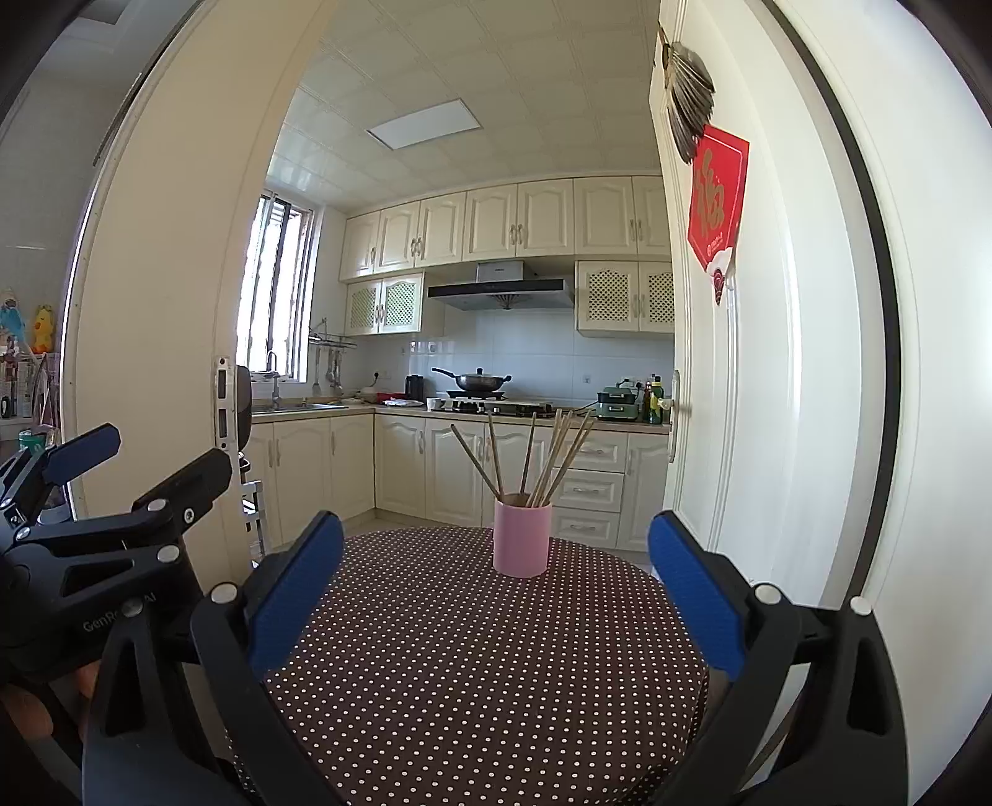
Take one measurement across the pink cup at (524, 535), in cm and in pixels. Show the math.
True size ≈ 7.5 cm
Opposite edges: (493, 534), (549, 537)
Apparent size = sqrt((549 - 493)^2 + (537 - 534)^2) = 56 px
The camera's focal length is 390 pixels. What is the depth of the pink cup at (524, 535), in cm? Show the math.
Depth = focal length * true size / apparent size = 390 * 7.5 / 56 = 52.2 cm
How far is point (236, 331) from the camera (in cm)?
46.6
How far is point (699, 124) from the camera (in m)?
0.52
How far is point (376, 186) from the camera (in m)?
2.22
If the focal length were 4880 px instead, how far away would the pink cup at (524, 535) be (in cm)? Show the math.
Depth = focal length * true size / apparent size = 4880 * 7.5 / 56 = 653.6 cm
